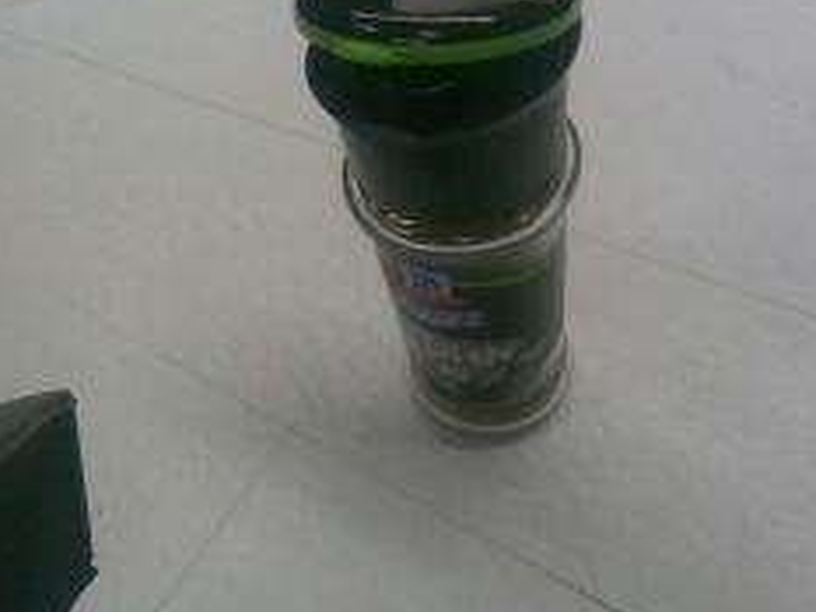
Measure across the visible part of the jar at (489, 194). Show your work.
Physical span ≈ 4.0 cm
Endpoints: (344, 194), (572, 194)
Span in the image = 572 - 344 = 228 px
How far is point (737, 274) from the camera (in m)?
0.207
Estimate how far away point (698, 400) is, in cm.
19.0
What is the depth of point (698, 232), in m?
0.216
